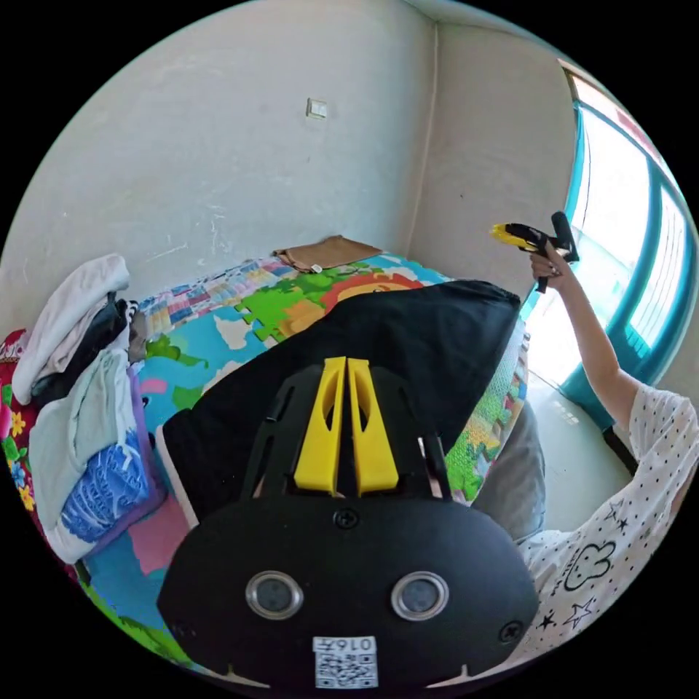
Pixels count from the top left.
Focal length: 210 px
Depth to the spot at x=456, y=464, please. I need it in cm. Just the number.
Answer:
27.0
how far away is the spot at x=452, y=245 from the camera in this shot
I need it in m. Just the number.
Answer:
1.444
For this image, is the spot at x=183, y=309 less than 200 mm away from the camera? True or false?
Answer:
False
